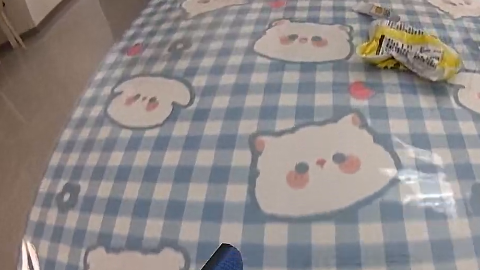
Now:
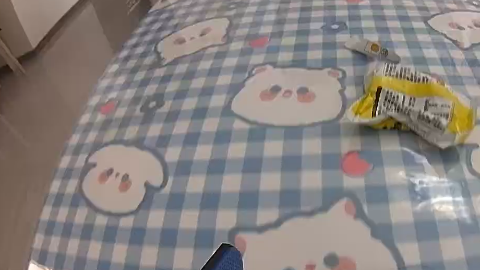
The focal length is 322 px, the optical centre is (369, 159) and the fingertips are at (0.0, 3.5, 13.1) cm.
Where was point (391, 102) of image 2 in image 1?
[392, 46]
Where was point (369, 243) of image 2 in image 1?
[371, 146]
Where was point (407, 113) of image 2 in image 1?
[405, 53]
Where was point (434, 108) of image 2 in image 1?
[428, 52]
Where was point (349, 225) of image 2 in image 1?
[355, 132]
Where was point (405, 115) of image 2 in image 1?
[403, 55]
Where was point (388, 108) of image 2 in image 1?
[390, 50]
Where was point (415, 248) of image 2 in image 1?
[411, 153]
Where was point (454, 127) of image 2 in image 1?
[444, 65]
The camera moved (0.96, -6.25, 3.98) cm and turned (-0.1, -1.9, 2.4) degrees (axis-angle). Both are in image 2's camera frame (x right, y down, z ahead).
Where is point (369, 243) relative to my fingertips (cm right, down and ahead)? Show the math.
Same point in image 1: (371, 146)
Lens distortion: small
Without the rotation = (371, 146) rotated by (0.1, 1.9, -2.4) degrees = (381, 145)
Parallax in y = 145 - 243 = -98 px
Pixels from centre = 145 - 159 = -14 px
Depth = (focal length * move down - pixels from centre * move ahead) / parallax = (322 * (-6.25) - (-14) * 3.98) / (-98) = (-2012.5 - (-55.72)) / (-98) = -1956.78 / (-98) = 20.0 cm
Right of the camera = (x - centre x) * depth / focal length = (369 - 369) * 20.0 / 322 = 0.0 cm
Down from the camera = (y - centre y) * depth / focal length = (243 - 159) * 20.0 / 322 = 5.2 cm
Offset = (right, down, depth) - fingertips = (0.0, 5.2, 20.0) - (0.0, 3.5, 13.1) = (0.0, 1.7, 6.9) cm
Between the fingers? no
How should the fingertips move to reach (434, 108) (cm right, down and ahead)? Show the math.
Same point in image 1: (428, 52)
Lens distortion: too large to triangulate
Depth by eye ~ 24.3 cm
Right of the camera = (x - centre x) * depth / focal length = (434 - 369) * 24.3 / 322 = 4.9 cm
Down from the camera = (y - centre y) * depth / focal length = (108 - 159) * 24.3 / 322 = -3.8 cm
Offset = (right, down, depth) - fingertips = (4.9, -3.8, 24.3) - (0.0, 3.5, 13.1) = (4.9, -7.3, 11.2) cm
Between the fingers? no
